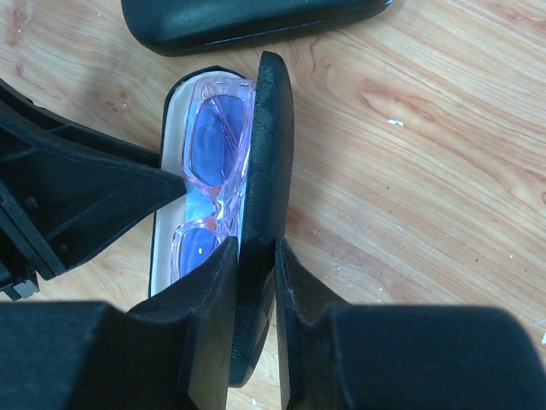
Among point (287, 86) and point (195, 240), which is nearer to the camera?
point (287, 86)

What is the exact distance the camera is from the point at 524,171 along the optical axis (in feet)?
0.654

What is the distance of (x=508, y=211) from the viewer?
201 mm

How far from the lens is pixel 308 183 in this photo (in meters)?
0.213

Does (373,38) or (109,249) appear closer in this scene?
(373,38)

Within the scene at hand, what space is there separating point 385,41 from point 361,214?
10.9cm

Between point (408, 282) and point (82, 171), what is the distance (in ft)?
0.642

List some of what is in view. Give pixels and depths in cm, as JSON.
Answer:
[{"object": "shut case", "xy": [256, 21], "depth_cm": 18.0}]

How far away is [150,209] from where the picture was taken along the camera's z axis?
0.620ft

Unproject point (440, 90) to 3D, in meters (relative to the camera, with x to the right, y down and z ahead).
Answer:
(0.105, -0.069, 0.202)

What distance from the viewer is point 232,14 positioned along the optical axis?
7.06 inches

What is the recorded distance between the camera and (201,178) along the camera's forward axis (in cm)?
19.0

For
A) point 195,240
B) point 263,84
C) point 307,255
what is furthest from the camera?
point 307,255

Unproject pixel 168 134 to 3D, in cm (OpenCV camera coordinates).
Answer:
(-6.1, -4.1, 19.7)

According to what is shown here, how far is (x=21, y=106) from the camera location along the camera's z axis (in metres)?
0.152

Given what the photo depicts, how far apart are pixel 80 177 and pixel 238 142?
0.079 meters

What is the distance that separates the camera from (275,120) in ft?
0.456

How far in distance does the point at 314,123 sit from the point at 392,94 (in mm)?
51
